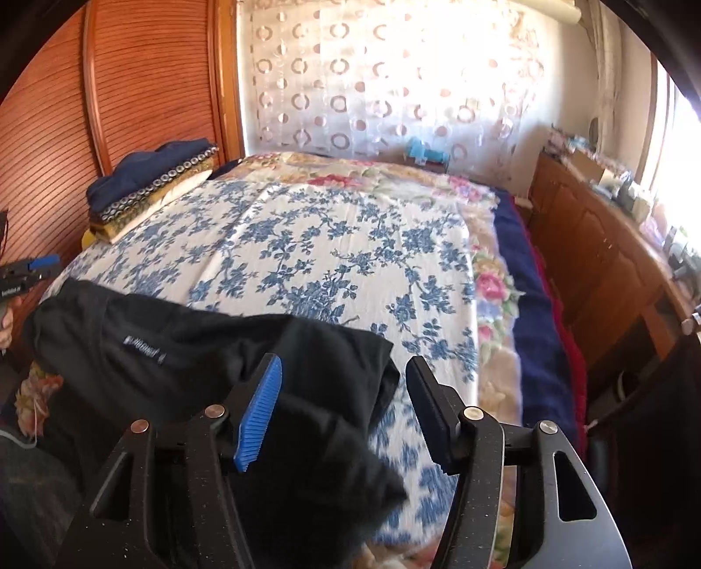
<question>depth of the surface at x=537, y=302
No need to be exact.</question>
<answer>~64 centimetres</answer>
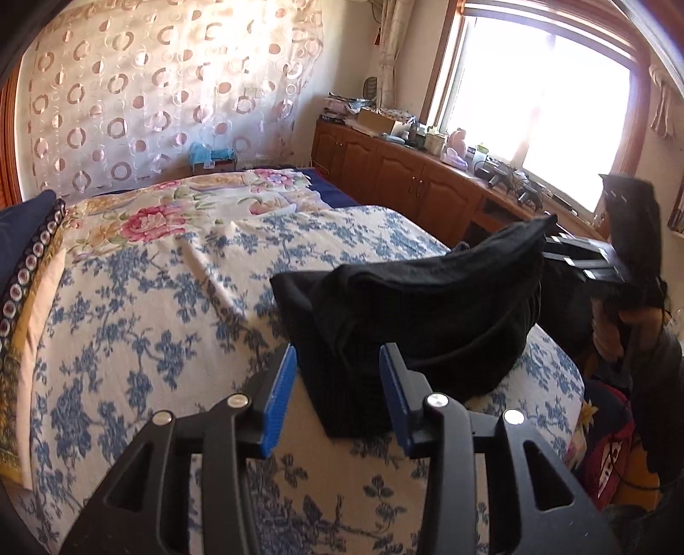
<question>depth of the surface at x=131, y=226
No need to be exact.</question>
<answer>~72 centimetres</answer>
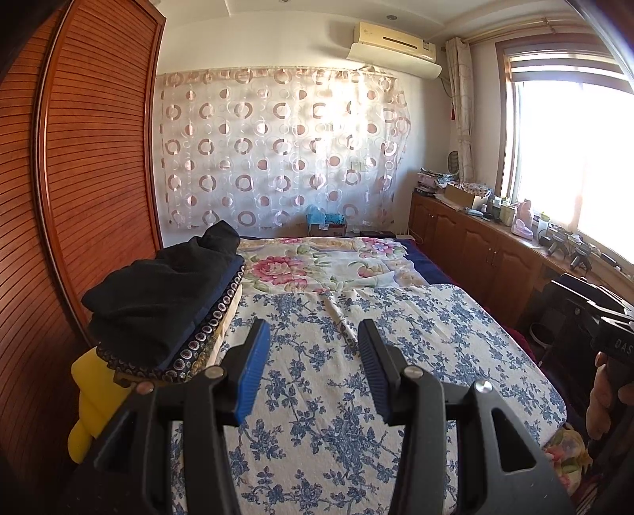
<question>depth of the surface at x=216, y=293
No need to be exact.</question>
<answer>~36 centimetres</answer>
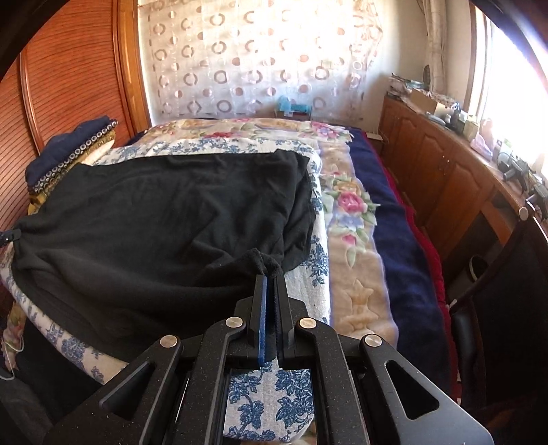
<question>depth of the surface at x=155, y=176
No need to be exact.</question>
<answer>~31 centimetres</answer>
